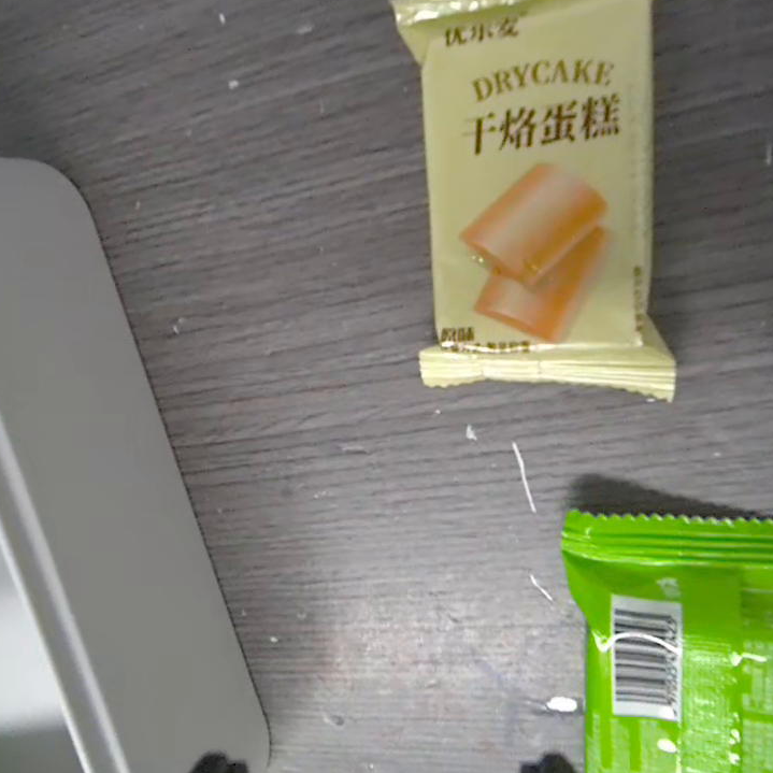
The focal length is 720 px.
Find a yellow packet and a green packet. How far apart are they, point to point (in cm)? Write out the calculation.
Yellow packet: pixel (530, 45), depth ≈ 14.3 cm
Green packet: pixel (695, 592), depth ≈ 15.8 cm
Offset across the image ≈ 11.2 cm
Depth offset = 15.8 − 14.3 = 1.5 cm
Total distance = √(offset across the image² + depth offset²) = √(11.2² + 1.5²) = 11.3 cm
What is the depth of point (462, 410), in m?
0.177
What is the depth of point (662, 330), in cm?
16.0
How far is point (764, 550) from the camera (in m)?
0.158
